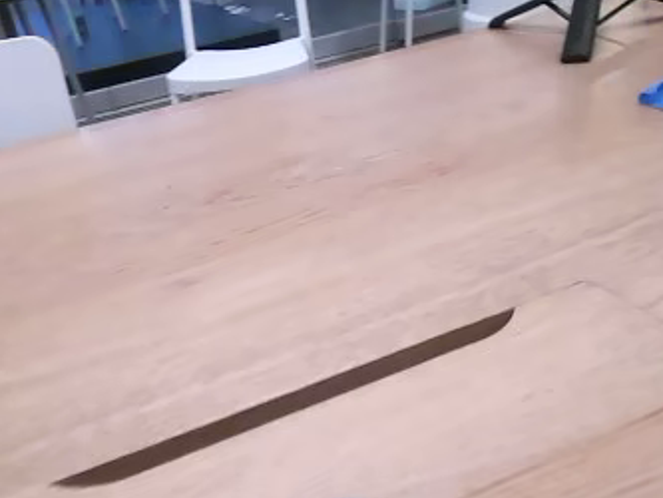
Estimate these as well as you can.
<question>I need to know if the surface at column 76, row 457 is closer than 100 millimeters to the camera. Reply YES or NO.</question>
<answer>NO</answer>
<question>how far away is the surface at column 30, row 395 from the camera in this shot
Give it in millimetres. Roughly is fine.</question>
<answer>279</answer>
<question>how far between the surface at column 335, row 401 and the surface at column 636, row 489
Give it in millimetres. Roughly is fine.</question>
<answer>103</answer>
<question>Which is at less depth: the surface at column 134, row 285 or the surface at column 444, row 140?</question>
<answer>surface at column 134, row 285</answer>
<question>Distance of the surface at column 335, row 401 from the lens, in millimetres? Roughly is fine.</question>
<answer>256</answer>
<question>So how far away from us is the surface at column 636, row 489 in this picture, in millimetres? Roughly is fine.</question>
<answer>204</answer>
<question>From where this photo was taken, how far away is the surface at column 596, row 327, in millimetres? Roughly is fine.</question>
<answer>283</answer>
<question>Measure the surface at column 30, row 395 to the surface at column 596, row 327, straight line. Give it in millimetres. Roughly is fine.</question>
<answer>239</answer>
